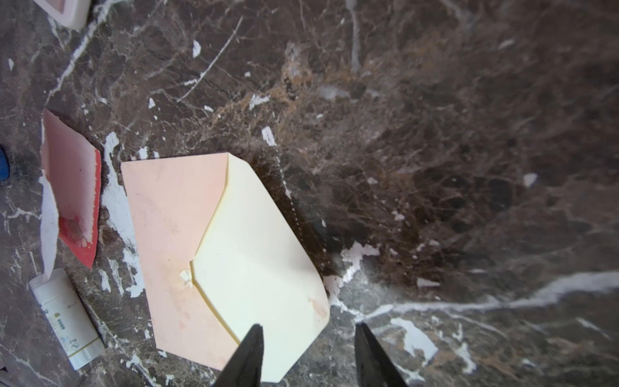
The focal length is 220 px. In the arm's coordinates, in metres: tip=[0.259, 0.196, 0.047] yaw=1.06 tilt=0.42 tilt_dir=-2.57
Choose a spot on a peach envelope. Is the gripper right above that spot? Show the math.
Peach envelope: at (230, 274)
Spot straight below the gripper: (328, 269)
Gap right in the picture ~ -0.068 m
Gap up in the picture ~ -0.016 m
Picture right, in the arm's axes = (cos(yaw), sin(yaw)) = (cos(1.06), sin(1.06)) = (0.489, 0.872)
Picture up, in the arm's axes = (-sin(yaw), cos(yaw)) = (-0.872, 0.489)
Move = gap right * picture right + gap up * picture up = -0.068 * (0.489, 0.872) + (-0.016) * (-0.872, 0.489) = (-0.019, -0.067) m
Target = tip + move = (0.259, 0.196) + (-0.019, -0.067) = (0.240, 0.129) m
Distance to move = sqrt((-0.019)**2 + (-0.067)**2) = 0.070 m
Lined up (within 0.02 m)? 0.070 >= 0.02, so no
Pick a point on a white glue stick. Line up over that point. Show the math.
White glue stick: at (54, 293)
Spot straight below the gripper: (328, 269)
Gap right in the picture ~ -0.286 m
Gap up in the picture ~ -0.080 m
Picture right, in the arm's axes = (cos(yaw), sin(yaw)) = (cos(1.06), sin(1.06)) = (0.489, 0.872)
Picture up, in the arm's axes = (-sin(yaw), cos(yaw)) = (-0.872, 0.489)
Move = gap right * picture right + gap up * picture up = -0.286 * (0.489, 0.872) + (-0.080) * (-0.872, 0.489) = (-0.070, -0.289) m
Target = tip + move = (0.259, 0.196) + (-0.070, -0.289) = (0.189, -0.093) m
Distance to move = sqrt((-0.070)**2 + (-0.289)**2) = 0.297 m
Lined up before moving (within 0.02 m)? 0.297 >= 0.02, so no
